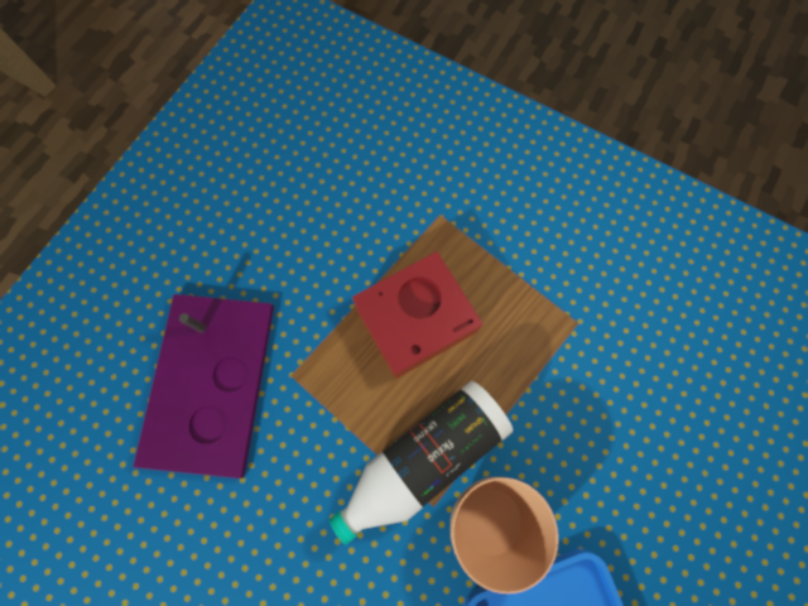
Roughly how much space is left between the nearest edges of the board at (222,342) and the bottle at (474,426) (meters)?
0.108 m

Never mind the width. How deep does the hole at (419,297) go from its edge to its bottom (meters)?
0.015 m

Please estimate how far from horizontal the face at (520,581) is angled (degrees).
86°

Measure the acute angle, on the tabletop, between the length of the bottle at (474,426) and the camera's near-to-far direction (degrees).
50°

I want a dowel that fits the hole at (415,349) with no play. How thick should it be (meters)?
0.011 m

